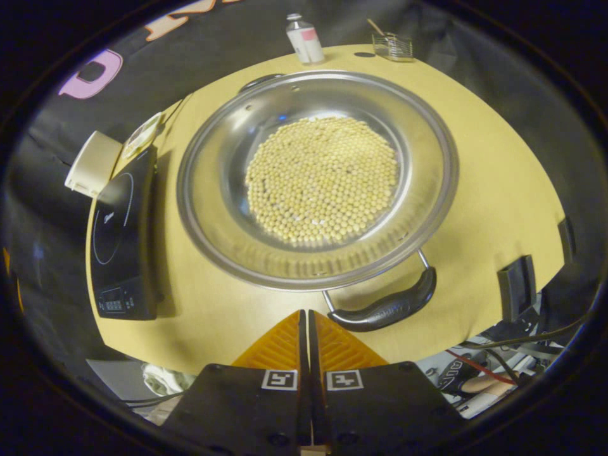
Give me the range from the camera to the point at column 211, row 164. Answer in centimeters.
21.8 cm.
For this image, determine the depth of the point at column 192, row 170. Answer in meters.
0.197 m.
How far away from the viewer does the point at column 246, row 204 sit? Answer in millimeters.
241 mm.
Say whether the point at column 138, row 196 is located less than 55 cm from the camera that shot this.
Yes.
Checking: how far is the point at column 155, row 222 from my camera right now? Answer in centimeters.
29.4 cm.
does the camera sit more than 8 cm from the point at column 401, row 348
Yes.
